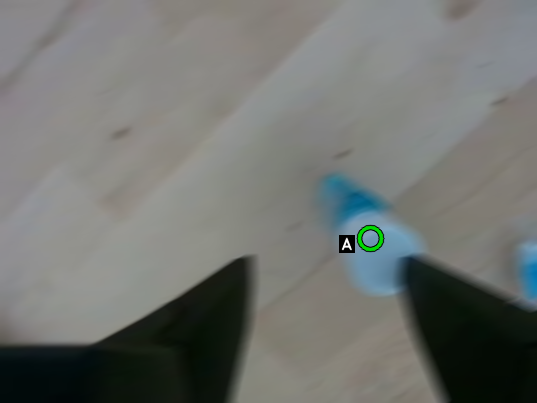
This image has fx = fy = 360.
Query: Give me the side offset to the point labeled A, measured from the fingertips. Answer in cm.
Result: 1.6 to the right
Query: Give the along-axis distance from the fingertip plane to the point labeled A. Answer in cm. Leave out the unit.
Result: 1.5
